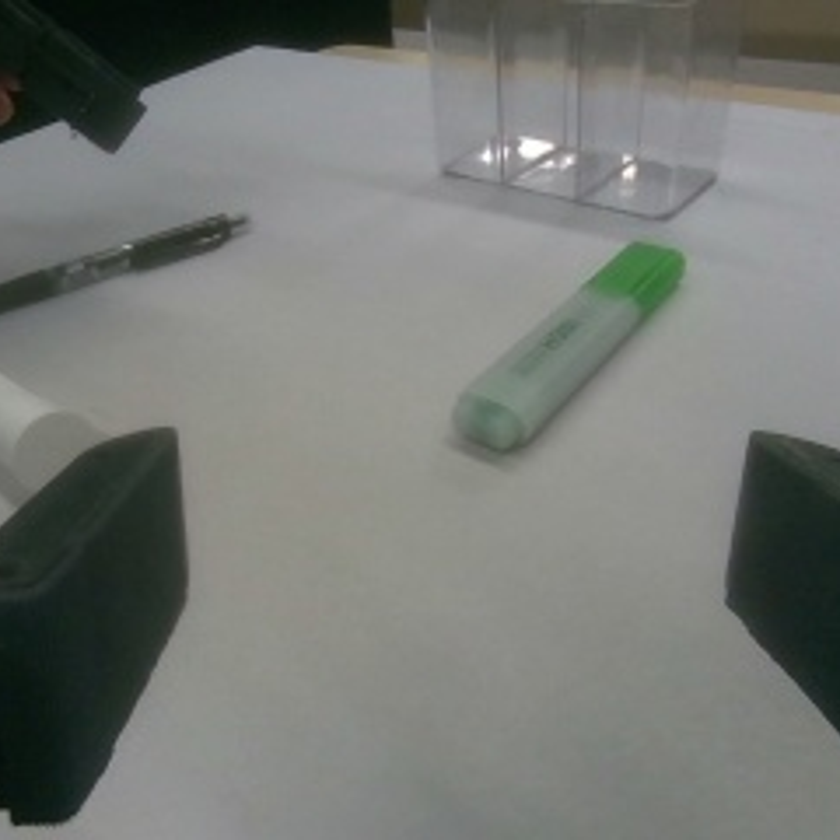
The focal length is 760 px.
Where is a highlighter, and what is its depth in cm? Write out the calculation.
Location: (551, 362)
Edge pixels: (547, 319), (596, 369)
Size in pixels = √((596 − 547)² + (369 − 319)²) = 70 px
Actual size ≈ 2.3 cm
Depth = focal length × actual size / size in pixels = 760 × 2.3 / 70 = 25.0 cm
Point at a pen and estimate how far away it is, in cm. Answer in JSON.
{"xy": [169, 246], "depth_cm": 35.6}
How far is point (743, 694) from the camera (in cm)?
16.3
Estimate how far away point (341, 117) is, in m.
0.488
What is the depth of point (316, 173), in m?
0.417
